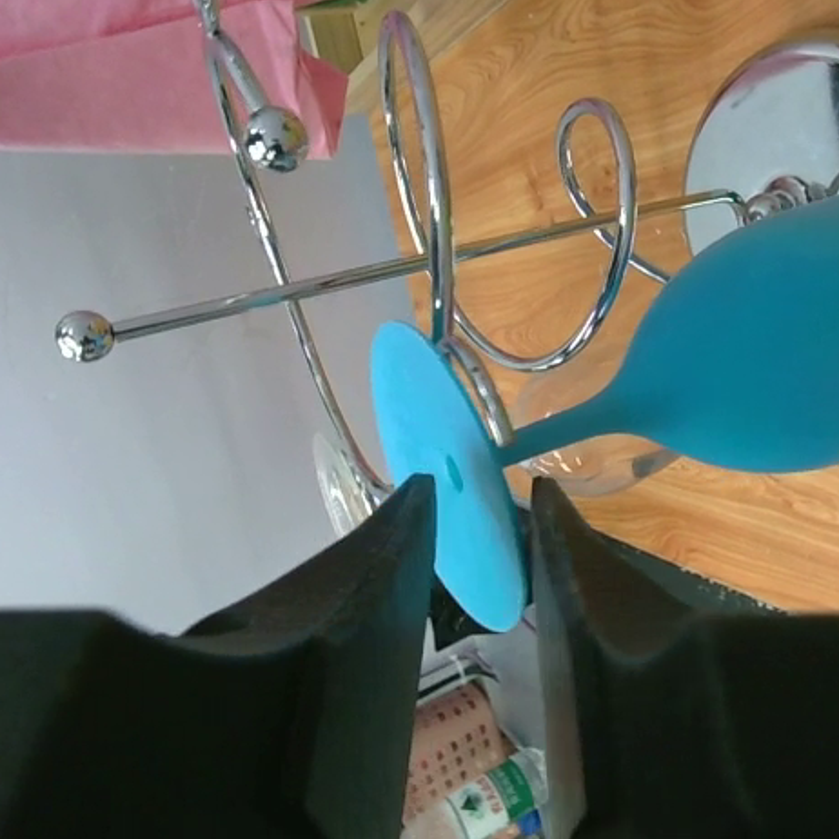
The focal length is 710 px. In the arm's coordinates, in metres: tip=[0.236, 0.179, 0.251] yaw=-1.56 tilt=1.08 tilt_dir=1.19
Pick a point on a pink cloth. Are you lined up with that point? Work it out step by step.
Pink cloth: pixel (55, 60)
Where the gripper would land if lowered straight down: (675, 428)
Gap right in the image: about -0.354 m
Gap up in the image: about 0.064 m
Image right, in the arm's axes = (cos(yaw), sin(yaw)) = (cos(-1.56), sin(-1.56)) = (0.011, -1.000)
Image up, in the arm's axes = (-sin(yaw), cos(yaw)) = (1.000, 0.011)
Move = gap right * image right + gap up * image up = -0.354 * (0.011, -1.000) + 0.064 * (1.000, 0.011) = (0.060, 0.355) m
Target = tip + move = (0.236, 0.179) + (0.060, 0.355) = (0.296, 0.534) m
Distance to move = sqrt(0.060^2 + 0.355^2) = 0.360 m
Lined up (within 0.02 m)? 0.360 >= 0.02, so no
